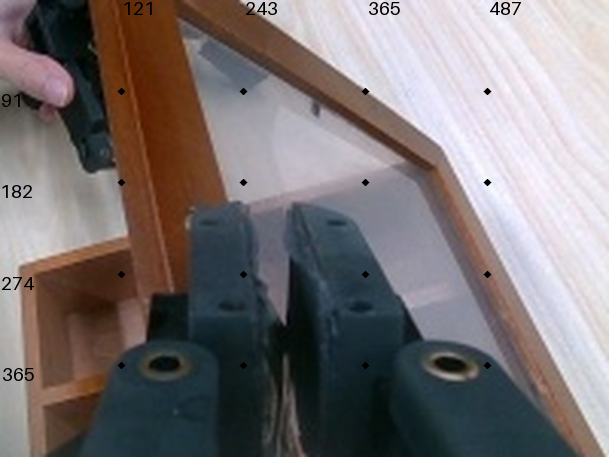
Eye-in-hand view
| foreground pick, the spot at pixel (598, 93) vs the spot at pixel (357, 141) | the spot at pixel (357, 141) |
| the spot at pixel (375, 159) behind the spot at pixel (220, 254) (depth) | 0.20 meters |
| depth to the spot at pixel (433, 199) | 0.32 meters |
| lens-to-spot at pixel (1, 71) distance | 0.31 meters |
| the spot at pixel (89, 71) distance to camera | 0.32 meters |
